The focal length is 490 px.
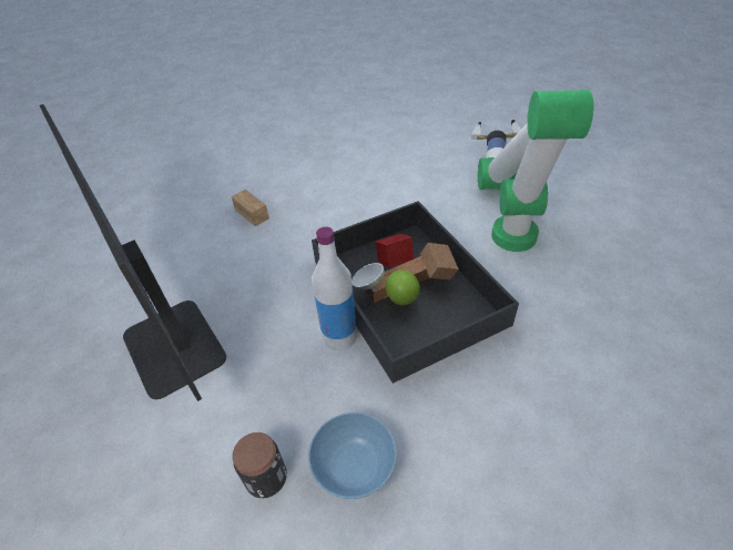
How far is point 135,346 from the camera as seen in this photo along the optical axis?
1066 millimetres

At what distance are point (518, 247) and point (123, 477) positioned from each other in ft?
3.206

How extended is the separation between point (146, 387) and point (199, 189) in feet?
2.270

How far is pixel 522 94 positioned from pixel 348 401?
1370 mm

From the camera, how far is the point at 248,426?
36.72 inches

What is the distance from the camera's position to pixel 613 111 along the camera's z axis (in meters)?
1.678

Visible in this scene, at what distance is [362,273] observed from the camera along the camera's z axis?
3.706 feet

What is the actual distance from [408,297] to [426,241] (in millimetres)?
259

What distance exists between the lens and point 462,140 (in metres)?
1.597

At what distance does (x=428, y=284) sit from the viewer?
116.1 cm

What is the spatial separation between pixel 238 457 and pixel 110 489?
10.83 inches

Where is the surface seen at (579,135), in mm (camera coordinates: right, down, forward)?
(389, -254, 896)

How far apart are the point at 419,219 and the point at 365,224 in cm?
15.6

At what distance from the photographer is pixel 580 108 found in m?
0.864

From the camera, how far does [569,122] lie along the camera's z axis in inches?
34.36

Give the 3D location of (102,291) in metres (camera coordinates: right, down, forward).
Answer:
(-0.646, 0.040, 1.201)

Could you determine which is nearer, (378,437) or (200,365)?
(378,437)

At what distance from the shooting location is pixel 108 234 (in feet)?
2.054

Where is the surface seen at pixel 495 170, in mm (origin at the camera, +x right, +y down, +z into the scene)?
(333, -270, 1267)
